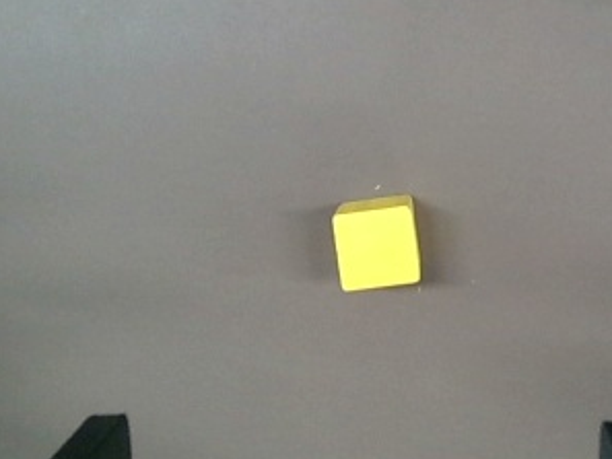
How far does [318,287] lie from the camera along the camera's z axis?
1.854 feet

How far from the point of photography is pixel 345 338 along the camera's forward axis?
22.40 inches

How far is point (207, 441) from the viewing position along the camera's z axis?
1.975ft

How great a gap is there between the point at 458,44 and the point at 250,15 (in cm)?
14.1

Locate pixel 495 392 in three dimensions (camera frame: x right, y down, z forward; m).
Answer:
(0.133, 0.113, 0.556)

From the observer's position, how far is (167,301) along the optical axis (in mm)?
587

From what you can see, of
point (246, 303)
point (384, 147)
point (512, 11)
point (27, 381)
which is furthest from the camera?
point (27, 381)

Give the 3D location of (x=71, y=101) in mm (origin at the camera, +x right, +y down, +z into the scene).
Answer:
(-160, -89, 572)

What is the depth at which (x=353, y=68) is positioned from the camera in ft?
1.743

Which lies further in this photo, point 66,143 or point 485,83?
point 66,143

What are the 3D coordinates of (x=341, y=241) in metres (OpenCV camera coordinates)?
(0.023, 0.007, 0.504)

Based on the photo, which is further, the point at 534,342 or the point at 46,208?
the point at 46,208

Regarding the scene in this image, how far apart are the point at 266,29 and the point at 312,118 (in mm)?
67

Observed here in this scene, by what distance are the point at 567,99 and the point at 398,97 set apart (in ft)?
0.372

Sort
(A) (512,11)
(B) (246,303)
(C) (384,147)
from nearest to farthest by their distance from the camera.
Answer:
(A) (512,11), (C) (384,147), (B) (246,303)

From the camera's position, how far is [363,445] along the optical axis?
0.582m

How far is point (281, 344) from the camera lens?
57.8cm

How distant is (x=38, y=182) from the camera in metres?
0.587

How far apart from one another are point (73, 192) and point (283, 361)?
0.188m

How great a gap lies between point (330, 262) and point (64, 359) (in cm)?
20.5

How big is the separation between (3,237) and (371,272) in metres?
0.271

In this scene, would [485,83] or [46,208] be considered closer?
[485,83]

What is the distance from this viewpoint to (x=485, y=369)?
1.820ft
